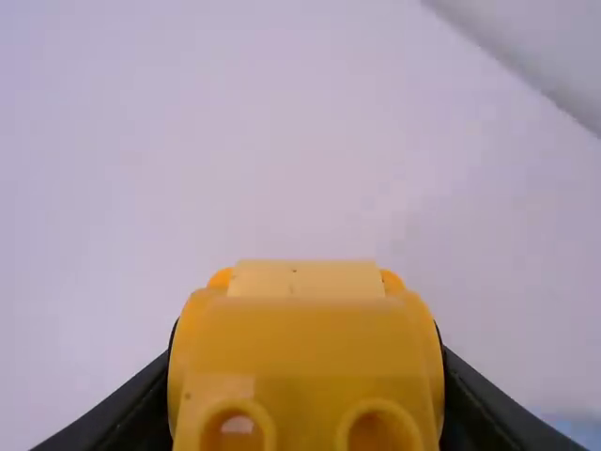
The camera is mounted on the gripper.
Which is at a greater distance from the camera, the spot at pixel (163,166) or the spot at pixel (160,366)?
the spot at pixel (163,166)
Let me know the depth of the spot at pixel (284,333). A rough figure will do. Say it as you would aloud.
six centimetres
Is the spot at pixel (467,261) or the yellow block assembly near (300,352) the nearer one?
the yellow block assembly near (300,352)
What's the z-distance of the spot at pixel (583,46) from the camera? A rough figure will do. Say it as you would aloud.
twenty-eight centimetres
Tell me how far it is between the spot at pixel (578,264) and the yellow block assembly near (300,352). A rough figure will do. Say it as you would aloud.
twenty-seven centimetres
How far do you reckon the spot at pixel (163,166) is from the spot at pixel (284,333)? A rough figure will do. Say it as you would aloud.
nineteen centimetres
